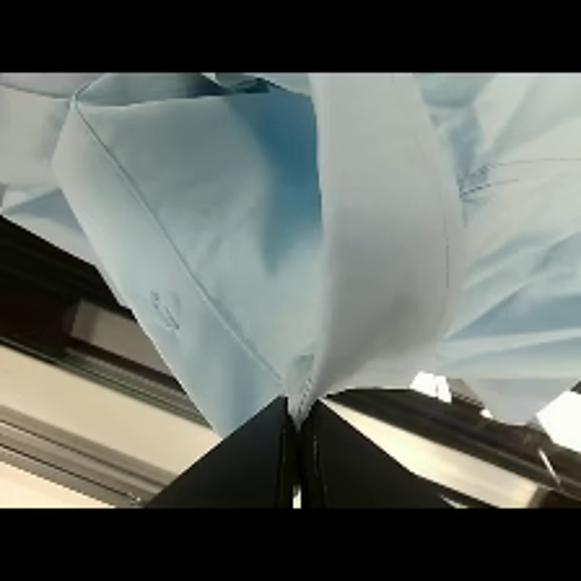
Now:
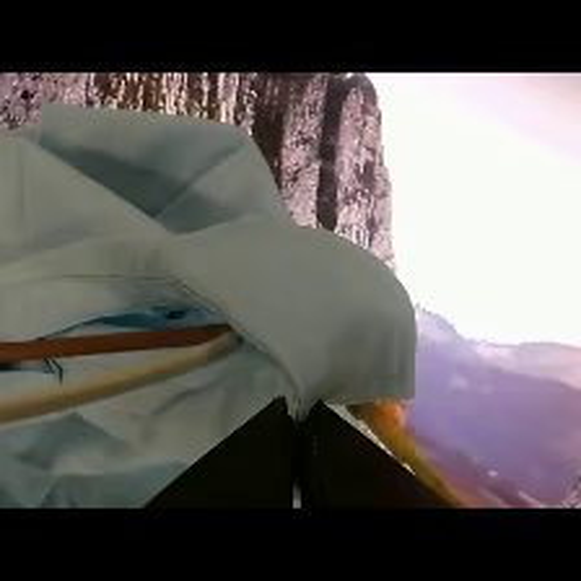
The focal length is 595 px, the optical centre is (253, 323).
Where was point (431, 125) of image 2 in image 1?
out of view
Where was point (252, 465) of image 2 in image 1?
on the gripper
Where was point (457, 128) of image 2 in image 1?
out of view
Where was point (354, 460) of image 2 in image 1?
on the gripper
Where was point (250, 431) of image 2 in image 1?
on the gripper
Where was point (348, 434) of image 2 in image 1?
on the gripper
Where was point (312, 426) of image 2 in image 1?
on the gripper
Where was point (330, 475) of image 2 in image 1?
on the gripper
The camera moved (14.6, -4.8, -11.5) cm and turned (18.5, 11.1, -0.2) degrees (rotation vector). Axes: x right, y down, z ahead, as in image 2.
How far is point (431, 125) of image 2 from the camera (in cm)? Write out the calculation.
Same point in image 1: out of view, so can't triangulate
Depth by eye: about 46.6 cm
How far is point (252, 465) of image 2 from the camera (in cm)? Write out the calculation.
Same point in image 1: it moves with the camera, so can't triangulate
Depth by eye: about 11.7 cm
